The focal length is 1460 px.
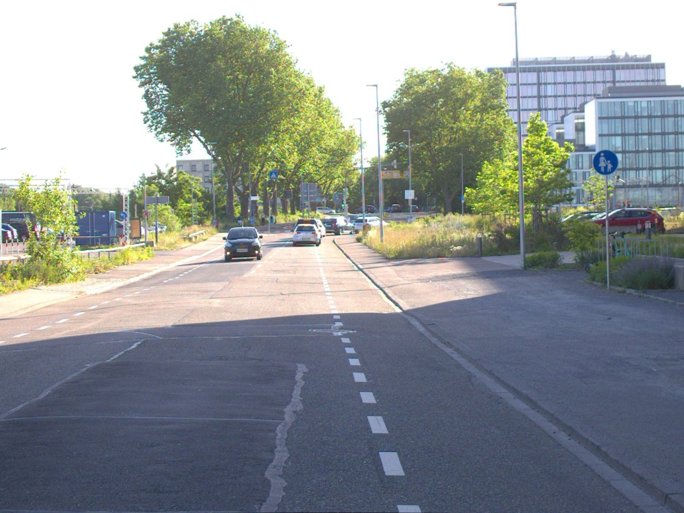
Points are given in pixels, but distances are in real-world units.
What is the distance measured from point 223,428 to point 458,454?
6.17ft

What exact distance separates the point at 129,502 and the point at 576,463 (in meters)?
3.51

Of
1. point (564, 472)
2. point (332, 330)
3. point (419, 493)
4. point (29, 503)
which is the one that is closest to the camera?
point (29, 503)

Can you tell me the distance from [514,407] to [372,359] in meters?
4.98

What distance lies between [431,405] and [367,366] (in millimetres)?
4013

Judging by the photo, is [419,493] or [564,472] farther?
[564,472]

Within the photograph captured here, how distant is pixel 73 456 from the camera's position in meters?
9.82

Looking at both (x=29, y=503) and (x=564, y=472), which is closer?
(x=29, y=503)

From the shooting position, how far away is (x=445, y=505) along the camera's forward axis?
334 inches

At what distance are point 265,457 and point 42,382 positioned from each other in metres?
5.86

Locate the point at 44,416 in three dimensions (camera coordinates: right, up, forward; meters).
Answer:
(-2.44, -1.30, 11.98)

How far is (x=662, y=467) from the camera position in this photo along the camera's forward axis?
9717 mm

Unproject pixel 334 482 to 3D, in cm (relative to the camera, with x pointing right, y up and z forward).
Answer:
(-5, -140, 911)

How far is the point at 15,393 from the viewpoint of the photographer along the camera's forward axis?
14295 mm

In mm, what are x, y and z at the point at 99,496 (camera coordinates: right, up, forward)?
(-1411, -1390, 8518)

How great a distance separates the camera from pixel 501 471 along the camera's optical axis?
9.77 m

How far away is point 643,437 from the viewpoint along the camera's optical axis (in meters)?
11.1

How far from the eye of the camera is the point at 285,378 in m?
15.6

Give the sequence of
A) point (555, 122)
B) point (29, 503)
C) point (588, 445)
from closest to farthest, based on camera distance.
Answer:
point (29, 503) < point (588, 445) < point (555, 122)

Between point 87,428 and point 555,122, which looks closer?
point 87,428

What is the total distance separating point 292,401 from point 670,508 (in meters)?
5.30

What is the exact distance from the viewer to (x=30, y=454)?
9898 mm

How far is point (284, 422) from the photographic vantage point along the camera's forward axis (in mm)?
11767
